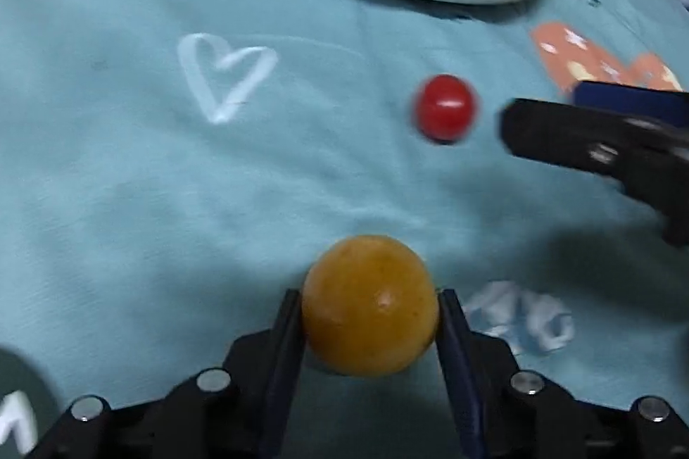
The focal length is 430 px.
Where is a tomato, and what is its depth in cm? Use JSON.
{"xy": [445, 107], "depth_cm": 18.1}
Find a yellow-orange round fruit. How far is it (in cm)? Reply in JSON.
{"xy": [369, 303], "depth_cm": 10.0}
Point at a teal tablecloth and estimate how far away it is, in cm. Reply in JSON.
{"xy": [53, 165], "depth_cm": 14.0}
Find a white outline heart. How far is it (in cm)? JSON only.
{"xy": [226, 74], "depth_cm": 18.0}
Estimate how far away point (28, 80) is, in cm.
15.2
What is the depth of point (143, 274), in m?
0.133
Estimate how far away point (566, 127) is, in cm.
11.1
